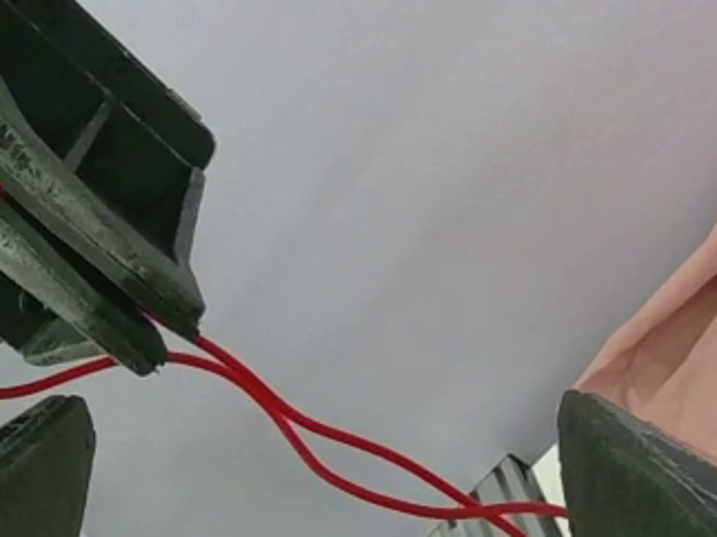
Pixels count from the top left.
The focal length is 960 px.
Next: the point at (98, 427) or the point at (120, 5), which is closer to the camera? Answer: The point at (120, 5).
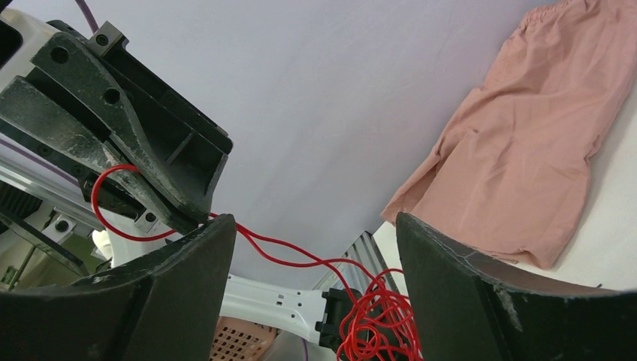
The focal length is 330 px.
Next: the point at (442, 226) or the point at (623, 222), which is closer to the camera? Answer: The point at (623, 222).
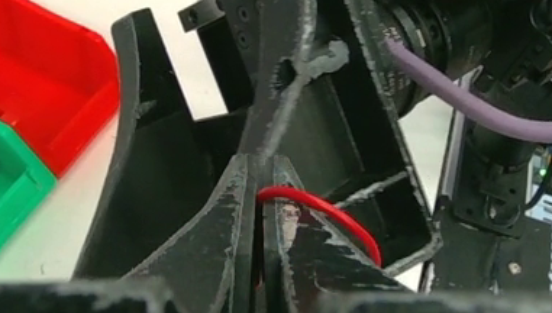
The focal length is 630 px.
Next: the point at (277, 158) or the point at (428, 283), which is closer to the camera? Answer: The point at (277, 158).
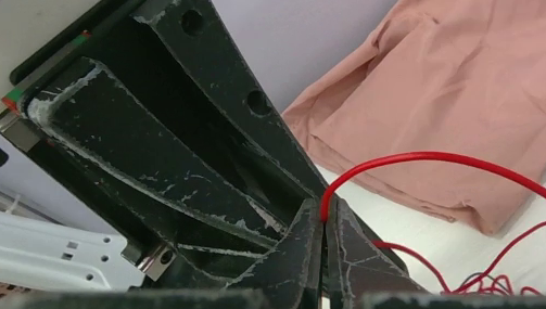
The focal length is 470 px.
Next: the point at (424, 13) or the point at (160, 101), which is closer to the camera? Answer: The point at (160, 101).
